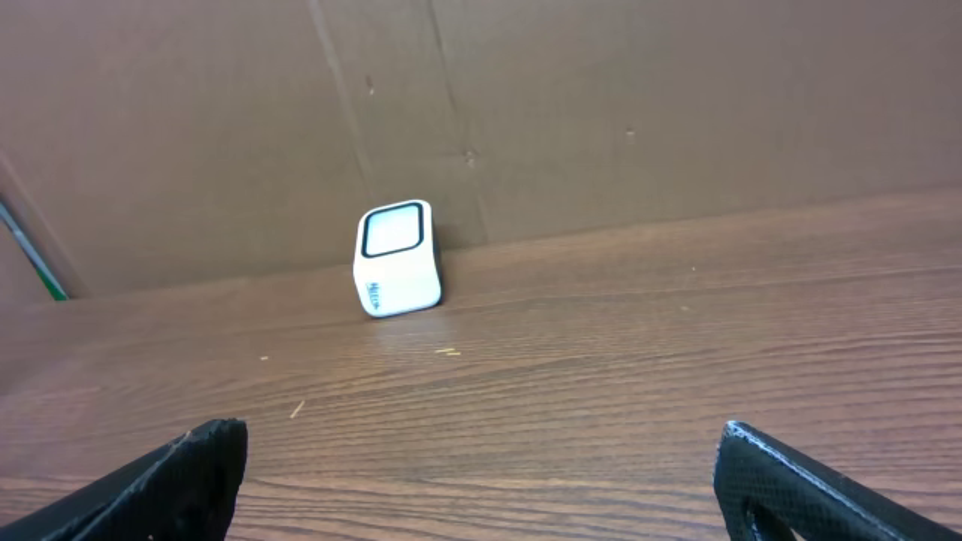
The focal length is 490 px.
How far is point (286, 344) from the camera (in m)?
0.539
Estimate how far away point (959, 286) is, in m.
0.376
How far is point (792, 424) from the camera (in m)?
0.300
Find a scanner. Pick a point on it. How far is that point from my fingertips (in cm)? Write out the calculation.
Where the fingertips would meet: at (475, 447), depth ≈ 9.5 cm
Scanner: at (399, 260), depth ≈ 52.6 cm
Forward = object depth - fingertip depth = 52.6 - 9.5 = 43.1 cm
Right of the fingertips ≈ -8.3 cm
Down from the fingertips ≈ -4.3 cm
Straight-line distance = sqrt(forward^2 + right^2 + down^2) = sqrt(43.1^2 + (-8.3)^2 + (-4.3)^2) = 44.1 cm
